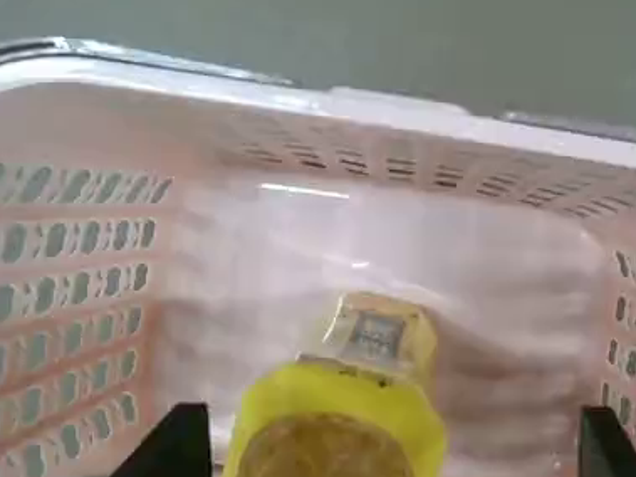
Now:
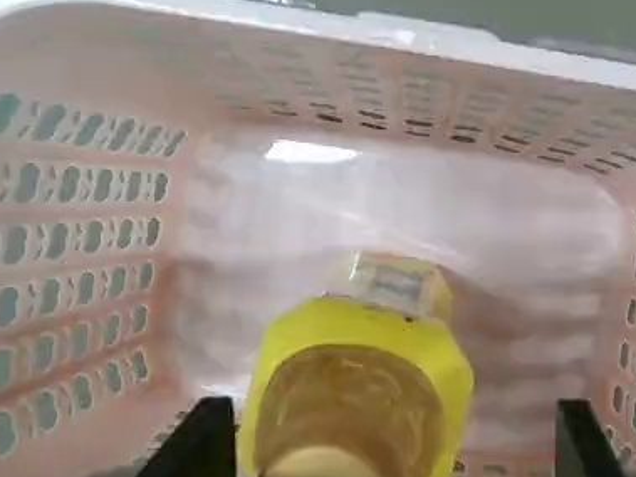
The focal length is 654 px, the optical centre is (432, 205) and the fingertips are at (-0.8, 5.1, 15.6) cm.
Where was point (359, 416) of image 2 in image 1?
out of view
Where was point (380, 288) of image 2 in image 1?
[359, 341]
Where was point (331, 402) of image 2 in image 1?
[302, 476]
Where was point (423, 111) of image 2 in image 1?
[403, 162]
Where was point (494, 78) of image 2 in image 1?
[464, 147]
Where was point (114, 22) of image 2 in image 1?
[95, 98]
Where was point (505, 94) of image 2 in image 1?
[478, 157]
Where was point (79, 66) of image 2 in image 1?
[64, 132]
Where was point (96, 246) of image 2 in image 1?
[83, 296]
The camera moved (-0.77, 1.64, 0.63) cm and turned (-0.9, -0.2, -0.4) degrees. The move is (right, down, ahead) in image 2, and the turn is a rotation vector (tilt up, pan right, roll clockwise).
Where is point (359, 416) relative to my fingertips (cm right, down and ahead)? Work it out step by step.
In image 1: out of view, so can't triangulate
Depth by eye ≈ 14.1 cm
Right of the camera = (x - centre x) · depth / focal length = (359 - 432) · 14.1 / 654 = -1.6 cm
Down from the camera = (y - centre y) · depth / focal length = (416 - 205) · 14.1 / 654 = 4.5 cm
Offset = (right, down, depth) - fingertips = (-1.6, 4.5, 14.1) - (-0.8, 5.1, 15.6) = (-0.8, -0.6, -1.5) cm
Between the fingers? yes
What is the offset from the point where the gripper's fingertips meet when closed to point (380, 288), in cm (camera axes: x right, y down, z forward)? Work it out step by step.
In image 1: (359, 341)
Lens distortion: small
Without the rotation = (359, 341) rotated by (0.9, 0.2, 0.4) degrees = (361, 330)
Parallax in y = 330 - 288 = 42 px
Pixels from centre = 330 - 205 = 125 px
Depth = (focal length · move down - pixels from centre · move ahead) / parallax = (654 · 1.64 - 125 · 0.63) / 42 = (1072.56 - 78.75) / 42 = 993.81 / 42 = 23.7 cm
Right of the camera = (x - centre x) · depth / focal length = (380 - 432) · 23.7 / 654 = -1.9 cm
Down from the camera = (y - centre y) · depth / focal length = (288 - 205) · 23.7 / 654 = 3.0 cm
Offset = (right, down, depth) - fingertips = (-1.9, 3.0, 23.7) - (-0.8, 5.1, 15.6) = (-1.1, -2.1, 8.1) cm
Between the fingers? no
